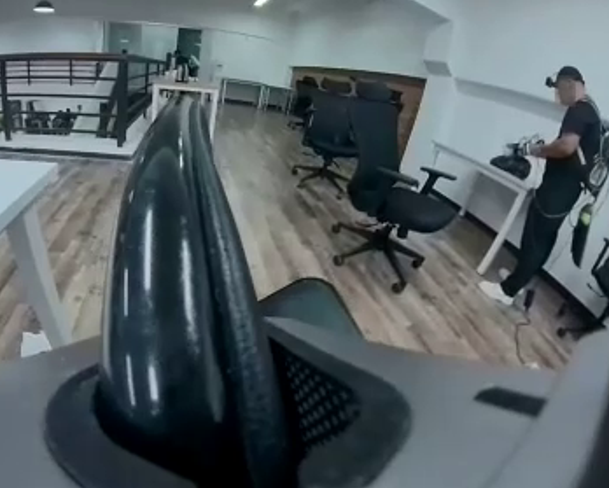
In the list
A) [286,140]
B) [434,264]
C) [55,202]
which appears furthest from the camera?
[286,140]

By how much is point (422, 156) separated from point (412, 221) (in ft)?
8.639

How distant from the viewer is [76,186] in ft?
5.109

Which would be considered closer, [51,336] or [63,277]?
[51,336]

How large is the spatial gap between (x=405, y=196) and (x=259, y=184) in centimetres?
134.8

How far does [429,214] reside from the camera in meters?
1.599

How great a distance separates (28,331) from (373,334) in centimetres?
155.6

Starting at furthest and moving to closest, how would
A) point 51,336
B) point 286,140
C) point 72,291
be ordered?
point 286,140
point 72,291
point 51,336

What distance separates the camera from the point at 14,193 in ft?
0.816

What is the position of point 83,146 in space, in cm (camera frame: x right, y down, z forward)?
(-227.1, -96.7, 199.2)

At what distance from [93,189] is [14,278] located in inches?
41.72

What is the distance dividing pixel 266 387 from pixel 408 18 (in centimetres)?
494.5

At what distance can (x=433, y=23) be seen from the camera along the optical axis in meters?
2.836

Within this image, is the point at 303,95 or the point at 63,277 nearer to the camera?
the point at 63,277

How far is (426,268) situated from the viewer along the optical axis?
2091 mm

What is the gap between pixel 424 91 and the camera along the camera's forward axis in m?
3.422

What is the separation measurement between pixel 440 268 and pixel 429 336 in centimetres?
81.9

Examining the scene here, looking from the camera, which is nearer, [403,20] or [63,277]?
[63,277]

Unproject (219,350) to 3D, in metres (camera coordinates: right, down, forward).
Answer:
(-0.024, 0.033, 0.077)

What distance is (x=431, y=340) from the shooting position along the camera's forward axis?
148.0 centimetres

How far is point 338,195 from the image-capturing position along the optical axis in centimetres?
284.0

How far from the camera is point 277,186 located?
2.601 m

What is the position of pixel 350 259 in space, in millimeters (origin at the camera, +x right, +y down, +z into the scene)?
(313, 108, 1887)
